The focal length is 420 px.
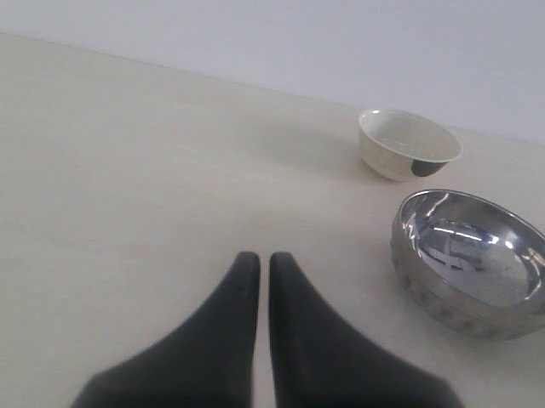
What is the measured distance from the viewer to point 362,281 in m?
0.358

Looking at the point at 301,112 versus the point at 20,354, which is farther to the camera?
the point at 301,112

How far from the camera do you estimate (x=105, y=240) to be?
35.0cm

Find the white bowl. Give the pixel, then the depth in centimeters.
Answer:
(409, 144), 54.2 centimeters

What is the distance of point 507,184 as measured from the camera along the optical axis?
53.3cm

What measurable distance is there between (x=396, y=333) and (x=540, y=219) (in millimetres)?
275

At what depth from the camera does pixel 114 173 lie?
0.423 m

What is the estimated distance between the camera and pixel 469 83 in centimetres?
63.2

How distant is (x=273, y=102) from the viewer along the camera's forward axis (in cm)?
62.5

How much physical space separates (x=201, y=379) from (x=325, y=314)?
3.1 cm

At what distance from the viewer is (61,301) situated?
29.8 cm

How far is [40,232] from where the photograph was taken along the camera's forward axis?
0.346 meters

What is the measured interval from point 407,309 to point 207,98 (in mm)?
399

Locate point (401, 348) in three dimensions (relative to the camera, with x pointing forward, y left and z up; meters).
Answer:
(0.310, -0.096, -0.120)

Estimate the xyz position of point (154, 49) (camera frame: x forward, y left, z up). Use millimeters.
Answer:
(651, 180, 210)

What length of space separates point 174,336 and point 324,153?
0.466m

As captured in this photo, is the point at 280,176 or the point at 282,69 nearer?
the point at 280,176

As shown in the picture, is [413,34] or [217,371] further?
[413,34]
